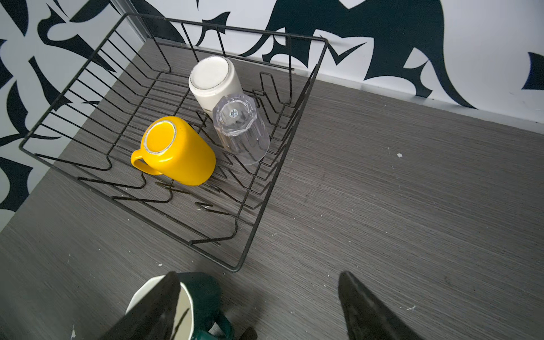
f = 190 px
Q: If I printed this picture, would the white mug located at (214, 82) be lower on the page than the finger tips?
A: no
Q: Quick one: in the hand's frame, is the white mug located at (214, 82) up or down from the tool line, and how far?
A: up 7.1 centimetres
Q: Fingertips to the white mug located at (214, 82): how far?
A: 28.6 centimetres
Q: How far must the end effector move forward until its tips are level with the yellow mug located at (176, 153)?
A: 17.7 centimetres
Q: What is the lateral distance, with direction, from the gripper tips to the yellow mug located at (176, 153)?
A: left 11.8 centimetres
